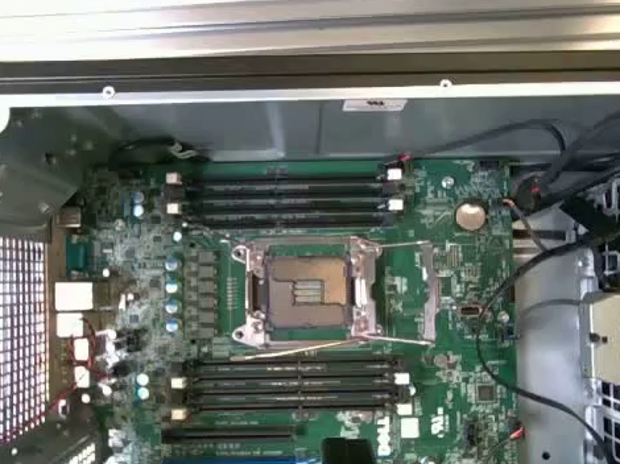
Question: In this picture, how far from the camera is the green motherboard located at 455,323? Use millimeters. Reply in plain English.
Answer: The estimated depth of the green motherboard located at 455,323 from the camera is 357mm.

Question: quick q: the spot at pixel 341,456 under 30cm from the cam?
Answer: yes

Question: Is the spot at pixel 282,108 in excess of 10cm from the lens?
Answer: yes

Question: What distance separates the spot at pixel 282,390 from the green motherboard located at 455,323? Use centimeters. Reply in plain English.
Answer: Taking depth into account, the spot at pixel 282,390 and the green motherboard located at 455,323 are 13cm apart.

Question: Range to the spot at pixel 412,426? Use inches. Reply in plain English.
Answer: The spot at pixel 412,426 has a depth from the camera of 14in.

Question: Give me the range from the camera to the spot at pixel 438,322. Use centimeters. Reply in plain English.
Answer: The spot at pixel 438,322 has a depth from the camera of 36cm.

